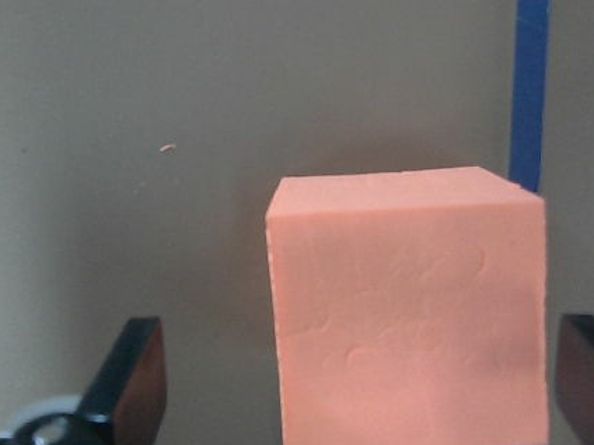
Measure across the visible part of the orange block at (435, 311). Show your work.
Actual size ~ 6.1 cm
Edges: (275, 320), (544, 305)
Size in pixels = sqrt((544 - 275)**2 + (320 - 305)**2) = 269 px
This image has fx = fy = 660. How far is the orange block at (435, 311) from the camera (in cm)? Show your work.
Depth = focal length * actual size / size in pixels = 660 * 6.1 / 269 = 15.0 cm
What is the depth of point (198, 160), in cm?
20.4
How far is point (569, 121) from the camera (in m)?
0.20
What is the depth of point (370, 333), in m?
0.15
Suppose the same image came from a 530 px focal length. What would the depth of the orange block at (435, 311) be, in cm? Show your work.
Depth = focal length * actual size / size in pixels = 530 * 6.1 / 269 = 12.0 cm
